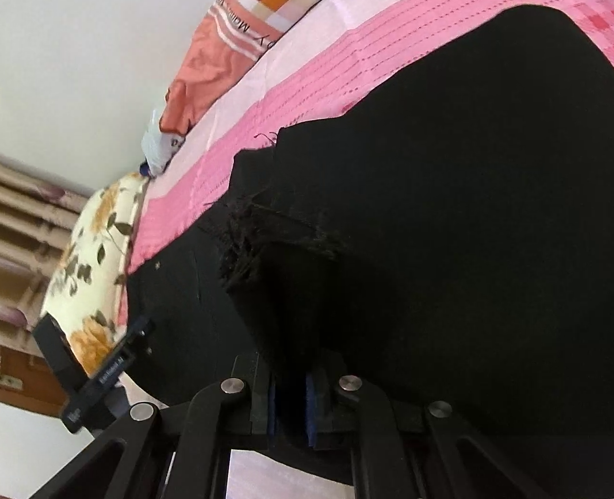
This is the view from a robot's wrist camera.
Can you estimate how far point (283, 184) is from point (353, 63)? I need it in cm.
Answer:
Looks like 14.4cm.
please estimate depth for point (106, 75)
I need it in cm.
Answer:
Point (106, 75) sits about 55.4cm away.
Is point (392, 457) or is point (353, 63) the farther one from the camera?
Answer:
Point (353, 63) is farther.
